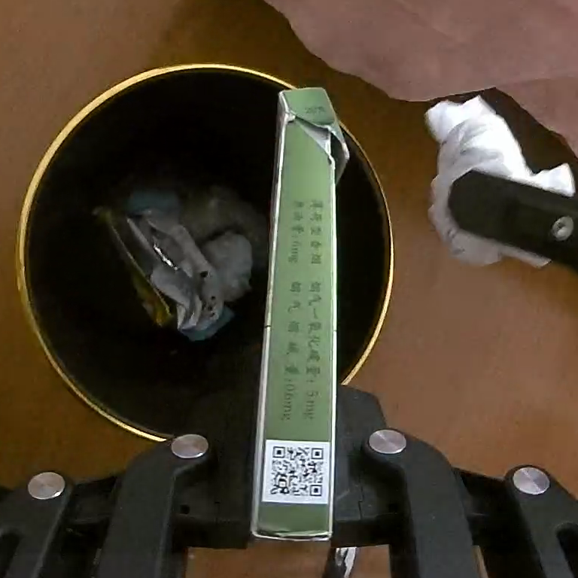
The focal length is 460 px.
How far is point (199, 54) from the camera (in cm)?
50.2
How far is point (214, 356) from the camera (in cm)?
43.5
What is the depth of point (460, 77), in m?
0.30
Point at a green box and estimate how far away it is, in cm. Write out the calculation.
Pixel: (299, 296)
Edges: (266, 312), (337, 315)
Span in pixels = sqrt((337 - 266)^2 + (315 - 312)^2) = 71 px
Real span: about 1.2 cm
Depth = focal length * real span / span in pixels = 460 * 1.2 / 71 = 7.8 cm
